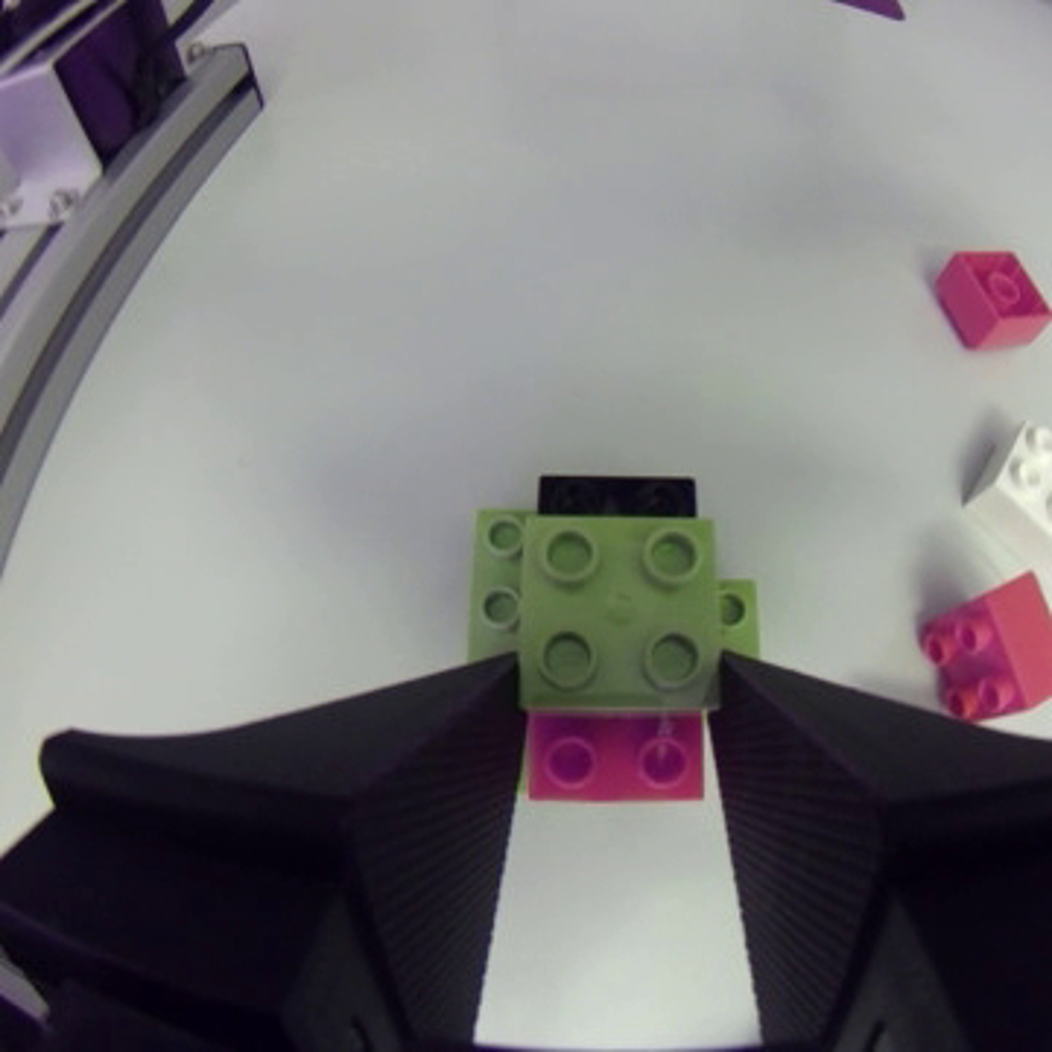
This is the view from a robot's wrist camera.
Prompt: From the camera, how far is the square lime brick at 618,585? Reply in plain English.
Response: Relative to the camera, the square lime brick at 618,585 sits at a depth of 10.3cm.

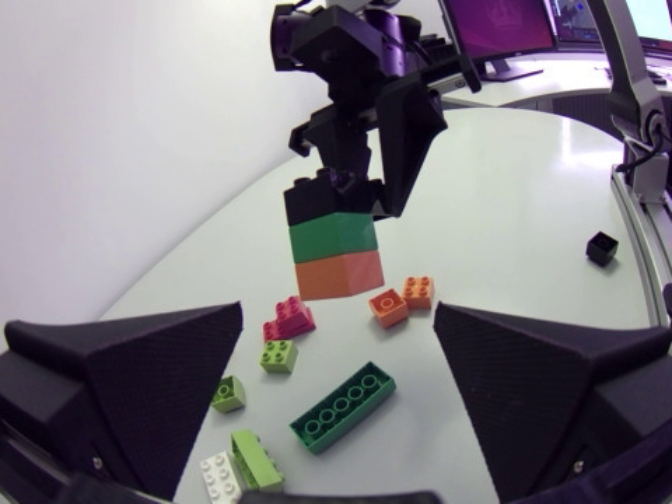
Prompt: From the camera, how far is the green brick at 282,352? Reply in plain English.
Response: Relative to the camera, the green brick at 282,352 sits at a depth of 31.5cm.

